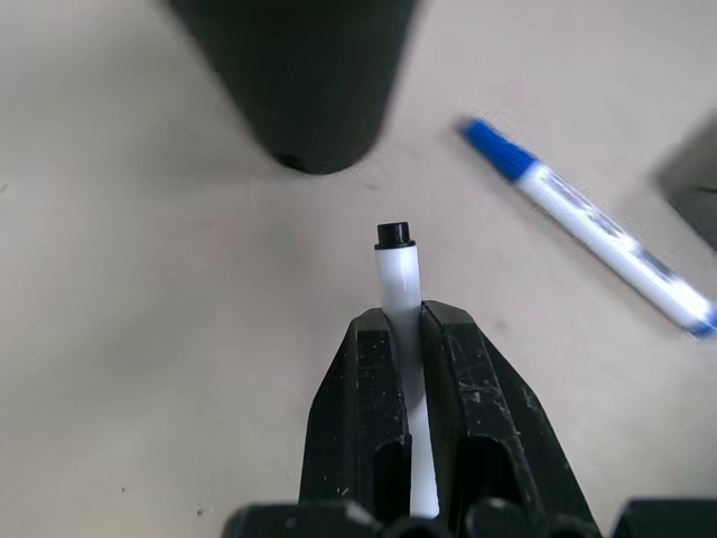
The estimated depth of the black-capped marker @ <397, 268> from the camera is 9.5 cm.
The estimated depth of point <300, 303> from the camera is 15.0 cm.
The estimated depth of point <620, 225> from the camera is 16.4 cm.
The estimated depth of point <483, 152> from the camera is 16.0 cm.
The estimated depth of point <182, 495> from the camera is 14.0 cm.
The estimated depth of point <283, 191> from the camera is 15.4 cm.
